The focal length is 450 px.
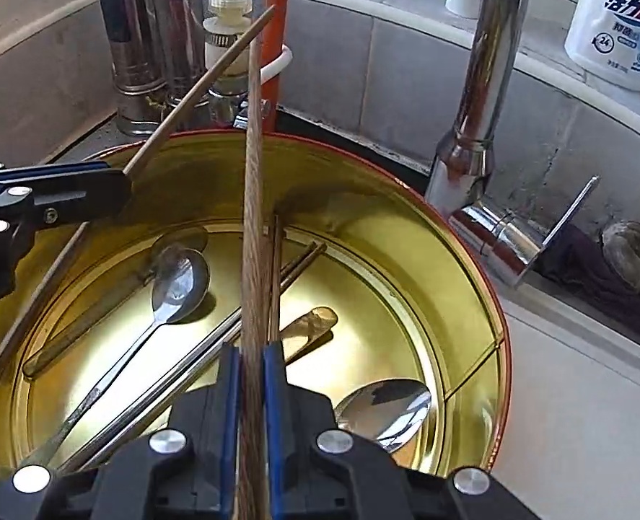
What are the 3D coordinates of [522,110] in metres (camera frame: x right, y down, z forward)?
(0.186, -0.130, 0.351)

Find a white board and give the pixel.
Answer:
(610, 449)

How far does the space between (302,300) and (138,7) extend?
0.32 meters

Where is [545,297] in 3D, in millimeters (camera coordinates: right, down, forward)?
(175, 30, 308)

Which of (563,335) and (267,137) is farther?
(563,335)

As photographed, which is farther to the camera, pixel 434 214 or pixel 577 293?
pixel 577 293

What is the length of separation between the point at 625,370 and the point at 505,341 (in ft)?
0.60

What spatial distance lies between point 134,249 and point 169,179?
63mm

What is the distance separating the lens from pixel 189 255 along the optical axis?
26.2 centimetres

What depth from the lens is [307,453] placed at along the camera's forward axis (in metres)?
0.08

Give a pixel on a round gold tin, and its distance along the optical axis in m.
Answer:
(395, 211), 0.251 m

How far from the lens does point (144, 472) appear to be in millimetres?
67

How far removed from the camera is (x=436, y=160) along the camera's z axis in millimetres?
306

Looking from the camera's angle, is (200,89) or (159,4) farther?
(159,4)

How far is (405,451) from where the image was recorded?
0.23 m

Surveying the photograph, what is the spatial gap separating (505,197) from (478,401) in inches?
10.90

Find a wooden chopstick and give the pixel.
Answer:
(170, 125)

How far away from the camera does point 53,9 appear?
35.9 centimetres

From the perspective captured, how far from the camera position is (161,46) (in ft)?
1.20

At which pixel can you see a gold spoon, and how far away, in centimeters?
(313, 324), 26.7 centimeters

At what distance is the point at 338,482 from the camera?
75mm
